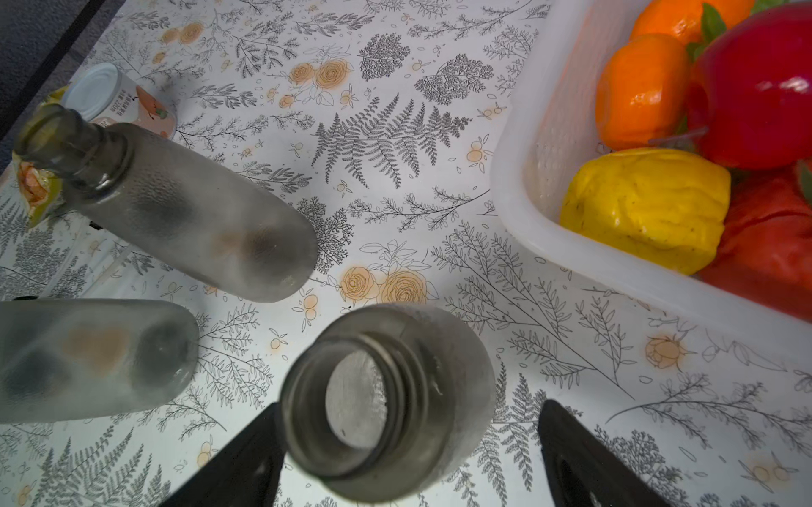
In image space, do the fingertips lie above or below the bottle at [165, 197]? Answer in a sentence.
The fingertips appear below the bottle at [165, 197] in the photo.

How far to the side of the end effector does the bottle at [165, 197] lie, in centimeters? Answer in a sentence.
Laterally, the bottle at [165, 197] lies away from the gripper tips by 12.4 cm to the left.

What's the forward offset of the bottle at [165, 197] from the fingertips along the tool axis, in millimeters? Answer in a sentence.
Moving straight along its axis, the tool tip reaches the level of the bottle at [165, 197] after 75 mm.

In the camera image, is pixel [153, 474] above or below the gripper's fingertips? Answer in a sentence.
In the camera image, pixel [153, 474] is below the gripper's fingertips.

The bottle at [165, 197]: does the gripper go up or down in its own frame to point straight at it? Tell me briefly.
You'd move up.

